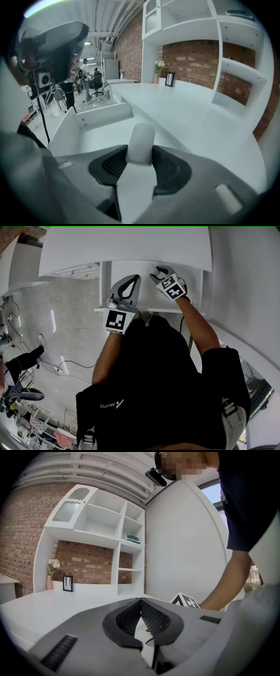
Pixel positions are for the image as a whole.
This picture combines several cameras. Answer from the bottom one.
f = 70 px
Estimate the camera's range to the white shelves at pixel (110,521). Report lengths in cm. 71.3
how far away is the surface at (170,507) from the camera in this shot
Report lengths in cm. 83.7
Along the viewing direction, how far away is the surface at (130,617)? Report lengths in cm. 7.3
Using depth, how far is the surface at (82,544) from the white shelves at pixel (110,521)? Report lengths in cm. 43.9
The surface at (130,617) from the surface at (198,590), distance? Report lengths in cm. 76.4
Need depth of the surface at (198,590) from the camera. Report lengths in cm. 51.0
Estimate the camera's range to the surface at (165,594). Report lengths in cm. 81.2
